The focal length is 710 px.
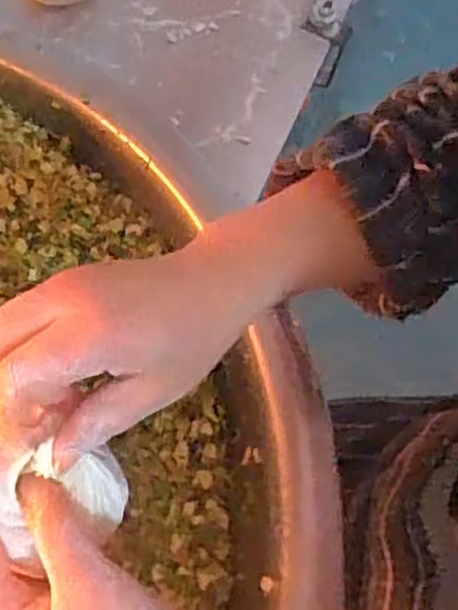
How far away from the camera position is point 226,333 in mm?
325

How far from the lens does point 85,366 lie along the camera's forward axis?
29.4cm

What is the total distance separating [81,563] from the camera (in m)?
0.291

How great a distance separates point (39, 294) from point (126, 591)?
0.122 metres

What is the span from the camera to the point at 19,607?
0.298 metres

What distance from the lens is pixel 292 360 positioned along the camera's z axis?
0.472 m

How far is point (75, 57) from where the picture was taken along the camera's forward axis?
58.5 cm

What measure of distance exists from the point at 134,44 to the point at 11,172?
18.6cm

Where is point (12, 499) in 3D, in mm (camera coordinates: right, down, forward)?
(-96, 84, 319)

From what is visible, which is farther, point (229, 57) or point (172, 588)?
point (229, 57)

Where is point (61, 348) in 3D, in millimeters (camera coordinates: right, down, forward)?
(-69, 17, 293)

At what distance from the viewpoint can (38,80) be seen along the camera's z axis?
21.48 inches

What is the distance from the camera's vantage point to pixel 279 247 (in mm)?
338

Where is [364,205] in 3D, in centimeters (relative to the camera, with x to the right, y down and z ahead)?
(6.4, -5.0, 35.5)

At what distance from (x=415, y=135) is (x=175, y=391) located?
0.568ft

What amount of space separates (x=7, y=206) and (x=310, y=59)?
1.048 feet

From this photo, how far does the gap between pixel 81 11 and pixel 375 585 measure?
508 mm

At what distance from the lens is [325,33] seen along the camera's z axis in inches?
26.36

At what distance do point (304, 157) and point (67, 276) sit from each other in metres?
0.138
